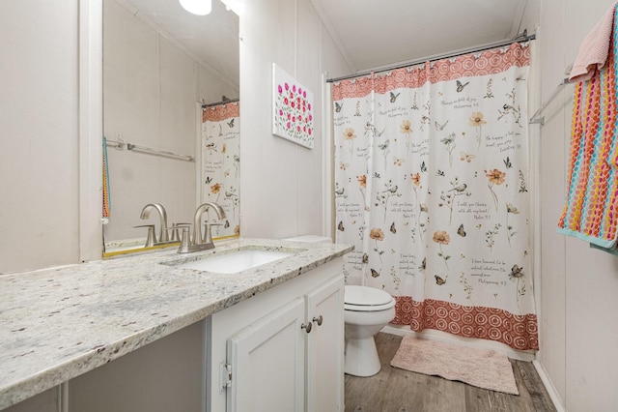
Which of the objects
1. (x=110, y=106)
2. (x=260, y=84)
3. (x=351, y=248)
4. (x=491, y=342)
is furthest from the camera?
(x=491, y=342)

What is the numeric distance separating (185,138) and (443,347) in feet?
6.85

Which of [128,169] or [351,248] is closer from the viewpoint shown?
[128,169]

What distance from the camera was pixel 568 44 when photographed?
136cm

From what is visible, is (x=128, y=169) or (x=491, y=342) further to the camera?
(x=491, y=342)

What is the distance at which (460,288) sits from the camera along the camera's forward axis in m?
2.10

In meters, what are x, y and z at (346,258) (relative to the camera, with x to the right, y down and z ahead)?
(0.30, 0.43, 2.44)

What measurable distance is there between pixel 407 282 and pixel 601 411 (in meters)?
1.27

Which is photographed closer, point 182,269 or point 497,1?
point 182,269

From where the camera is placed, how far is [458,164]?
212cm

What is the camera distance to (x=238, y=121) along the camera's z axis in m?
1.54

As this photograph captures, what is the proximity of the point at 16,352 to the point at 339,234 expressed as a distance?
2.23 m

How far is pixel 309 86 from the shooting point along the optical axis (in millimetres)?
2268

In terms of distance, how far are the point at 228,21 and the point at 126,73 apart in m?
0.69

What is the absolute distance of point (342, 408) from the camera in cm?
127

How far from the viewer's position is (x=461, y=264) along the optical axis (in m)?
2.10

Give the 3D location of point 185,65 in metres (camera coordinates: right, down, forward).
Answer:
(-0.51, -0.58, 1.24)

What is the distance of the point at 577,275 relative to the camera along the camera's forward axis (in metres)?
1.25

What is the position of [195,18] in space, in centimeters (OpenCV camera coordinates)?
(-49, -81, 130)

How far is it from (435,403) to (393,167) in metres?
1.52

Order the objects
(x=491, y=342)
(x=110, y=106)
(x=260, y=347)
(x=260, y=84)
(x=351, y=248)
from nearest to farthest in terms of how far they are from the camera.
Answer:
(x=260, y=347)
(x=110, y=106)
(x=351, y=248)
(x=260, y=84)
(x=491, y=342)

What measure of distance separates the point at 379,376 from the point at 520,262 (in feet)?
3.83

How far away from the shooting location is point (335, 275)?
123 centimetres
